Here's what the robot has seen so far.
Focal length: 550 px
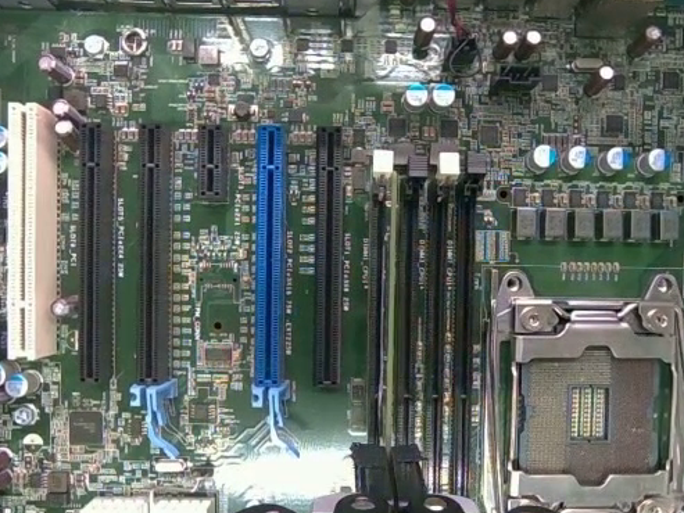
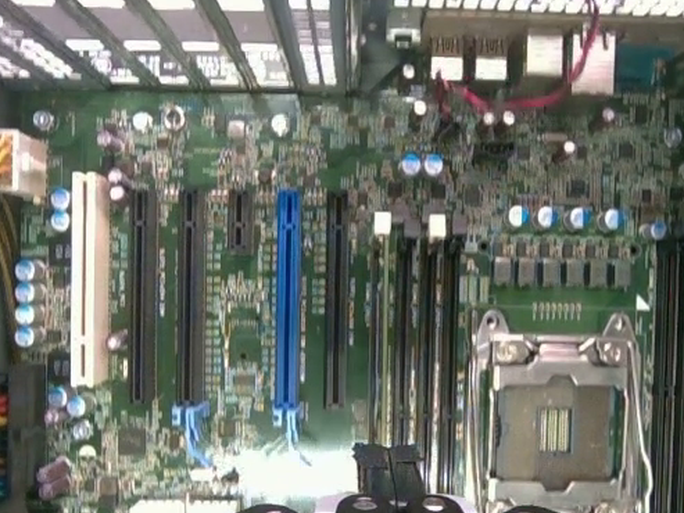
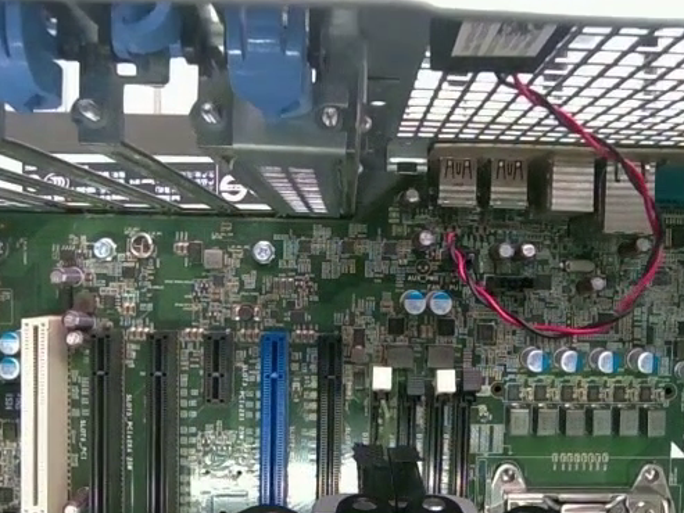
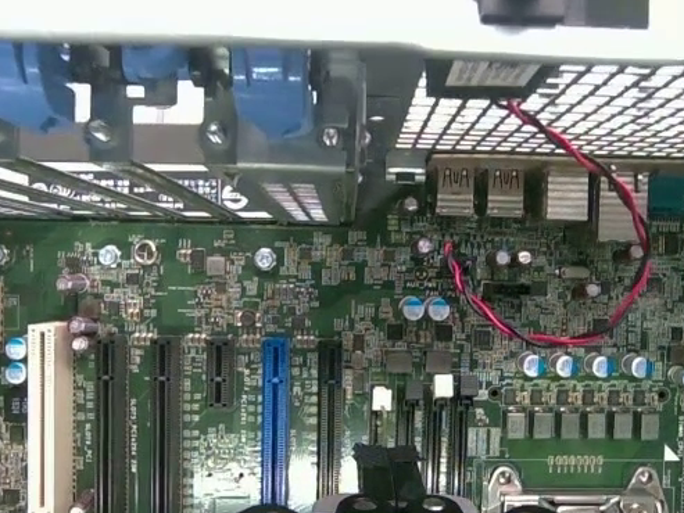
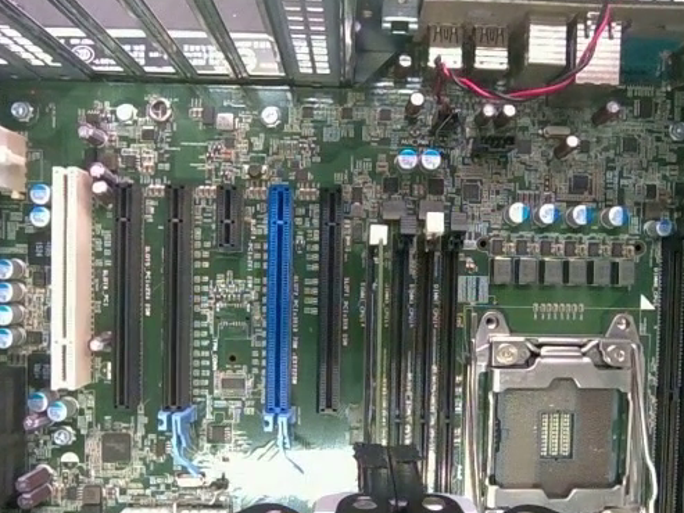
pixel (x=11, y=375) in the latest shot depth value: 0.215 metres
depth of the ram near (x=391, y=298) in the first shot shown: 0.196 metres
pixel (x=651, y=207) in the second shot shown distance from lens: 0.236 metres
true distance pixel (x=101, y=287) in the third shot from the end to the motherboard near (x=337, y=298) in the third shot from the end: 0.088 metres
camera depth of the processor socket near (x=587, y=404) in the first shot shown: 0.192 metres
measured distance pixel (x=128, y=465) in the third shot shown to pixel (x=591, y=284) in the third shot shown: 0.183 metres
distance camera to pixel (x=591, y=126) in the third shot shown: 0.150 metres
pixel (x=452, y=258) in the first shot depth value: 0.197 metres
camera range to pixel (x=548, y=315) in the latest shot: 0.226 metres
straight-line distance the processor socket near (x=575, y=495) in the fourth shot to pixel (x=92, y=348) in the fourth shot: 0.192 metres
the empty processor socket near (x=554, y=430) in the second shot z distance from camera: 0.229 metres
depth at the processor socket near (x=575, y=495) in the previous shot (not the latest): 0.201 metres
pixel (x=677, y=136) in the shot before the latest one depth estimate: 0.148 metres
